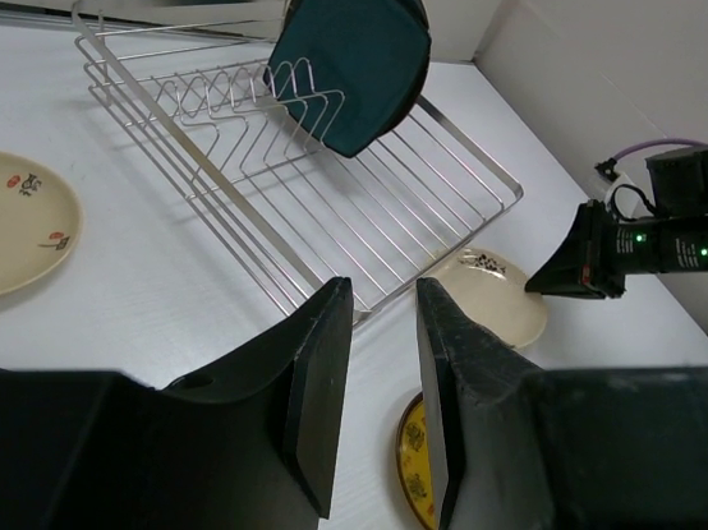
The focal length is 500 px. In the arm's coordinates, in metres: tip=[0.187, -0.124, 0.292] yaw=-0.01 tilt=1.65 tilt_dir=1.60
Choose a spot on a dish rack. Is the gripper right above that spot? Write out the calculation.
Dish rack: pixel (302, 213)
Where the gripper would land: (215, 525)
Offset right in the image ≈ 0.018 m
Offset up in the image ≈ 0.312 m
Image right, in the arm's axes = (cos(yaw), sin(yaw)) = (cos(-0.01), sin(-0.01)) = (1.000, -0.010)
Image up, in the arm's axes = (-sin(yaw), cos(yaw)) = (0.010, 1.000)
Move = offset right × image right + offset up × image up = 0.018 × (1.000, -0.010) + 0.312 × (0.010, 1.000) = (0.021, 0.312) m
New position = tip + move = (0.187, -0.124) + (0.021, 0.312) = (0.208, 0.188) m
Length of the move = √(0.021² + 0.312²) = 0.313 m
Lined up (within 0.02 m)? 0.313 ≥ 0.02, so no
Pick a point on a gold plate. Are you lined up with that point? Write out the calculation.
Gold plate: pixel (35, 211)
Where the gripper would land: (215, 525)
Offset right in the image ≈ -0.205 m
Offset up in the image ≈ 0.212 m
Image right, in the arm's axes = (cos(yaw), sin(yaw)) = (cos(-0.01), sin(-0.01)) = (1.000, -0.010)
Image up, in the arm's axes = (-sin(yaw), cos(yaw)) = (0.010, 1.000)
Move = offset right × image right + offset up × image up = -0.205 × (1.000, -0.010) + 0.212 × (0.010, 1.000) = (-0.203, 0.214) m
New position = tip + move = (0.187, -0.124) + (-0.203, 0.214) = (-0.016, 0.090) m
Length of the move = √((-0.203)² + 0.214²) = 0.295 m
Lined up (within 0.02 m)? 0.295 ≥ 0.02, so no
